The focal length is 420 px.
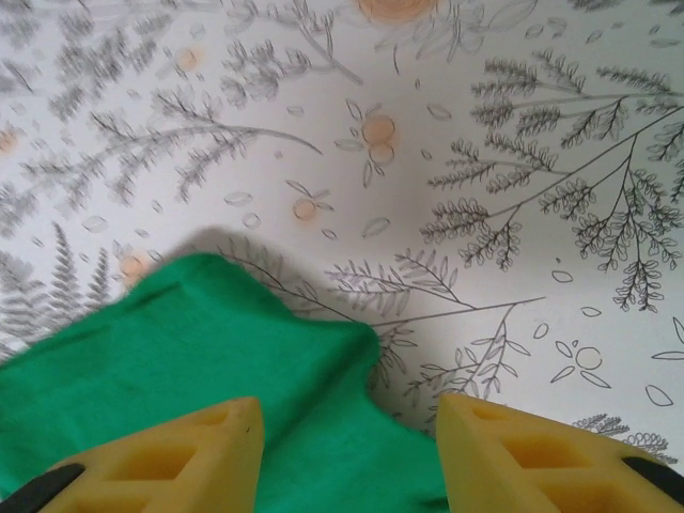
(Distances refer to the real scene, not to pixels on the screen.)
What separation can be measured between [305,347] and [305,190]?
62mm

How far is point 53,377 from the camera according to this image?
172 mm

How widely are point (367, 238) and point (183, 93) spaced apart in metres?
0.104

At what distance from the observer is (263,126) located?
174mm

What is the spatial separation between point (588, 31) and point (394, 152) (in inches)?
3.36

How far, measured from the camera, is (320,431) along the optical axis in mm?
138

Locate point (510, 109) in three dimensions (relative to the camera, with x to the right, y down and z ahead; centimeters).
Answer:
(6.3, -5.6, 15.8)

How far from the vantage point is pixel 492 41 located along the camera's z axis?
16.2 cm

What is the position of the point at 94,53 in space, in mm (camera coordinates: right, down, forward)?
(-117, -94, 192)

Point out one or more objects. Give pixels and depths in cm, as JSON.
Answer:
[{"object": "dark green t-shirt", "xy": [214, 353], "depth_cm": 15.8}]

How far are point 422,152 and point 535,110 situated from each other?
45mm

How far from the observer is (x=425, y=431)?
0.149 m

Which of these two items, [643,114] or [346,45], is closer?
[643,114]

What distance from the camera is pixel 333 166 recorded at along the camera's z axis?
0.546 ft

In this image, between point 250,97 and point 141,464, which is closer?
point 141,464

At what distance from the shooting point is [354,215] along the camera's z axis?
6.41 inches

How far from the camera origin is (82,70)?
192 millimetres
